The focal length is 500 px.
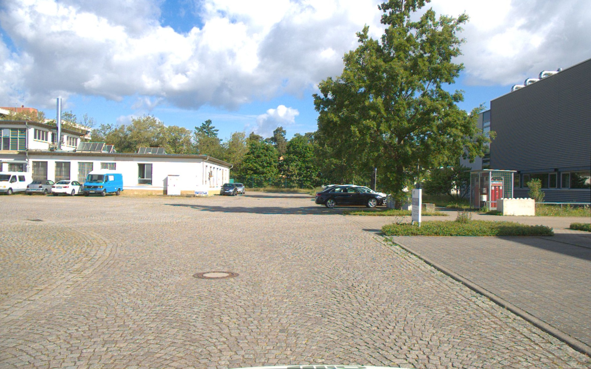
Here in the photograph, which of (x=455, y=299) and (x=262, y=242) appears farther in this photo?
(x=262, y=242)

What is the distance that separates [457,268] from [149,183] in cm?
5005

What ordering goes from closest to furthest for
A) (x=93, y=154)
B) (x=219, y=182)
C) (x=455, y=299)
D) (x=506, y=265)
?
(x=455, y=299) < (x=506, y=265) < (x=93, y=154) < (x=219, y=182)

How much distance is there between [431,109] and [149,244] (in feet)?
49.2

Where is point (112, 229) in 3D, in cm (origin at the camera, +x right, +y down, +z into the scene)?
(-656, 160, 1738)

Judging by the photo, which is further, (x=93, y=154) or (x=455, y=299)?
(x=93, y=154)

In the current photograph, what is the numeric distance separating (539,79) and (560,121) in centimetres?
617

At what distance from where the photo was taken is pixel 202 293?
23.3 ft

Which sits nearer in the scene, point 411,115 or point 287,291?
point 287,291

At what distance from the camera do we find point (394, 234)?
1512 centimetres

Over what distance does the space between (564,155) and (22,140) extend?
171ft

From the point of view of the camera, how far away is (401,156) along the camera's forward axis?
26342 millimetres

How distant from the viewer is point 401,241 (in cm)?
1360

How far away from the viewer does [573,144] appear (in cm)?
3120

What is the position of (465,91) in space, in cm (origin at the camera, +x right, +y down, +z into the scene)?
(883, -458, 2657)

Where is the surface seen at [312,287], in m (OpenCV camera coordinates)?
(0.19, 1.54, 7.54)

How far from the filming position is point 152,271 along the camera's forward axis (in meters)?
8.94

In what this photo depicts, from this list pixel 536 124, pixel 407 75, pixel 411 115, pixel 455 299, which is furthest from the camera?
pixel 536 124

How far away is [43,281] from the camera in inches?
323

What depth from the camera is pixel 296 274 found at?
8.80 meters

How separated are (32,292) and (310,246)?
668 cm

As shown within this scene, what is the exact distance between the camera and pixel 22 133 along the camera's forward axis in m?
53.8

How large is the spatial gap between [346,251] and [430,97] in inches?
634
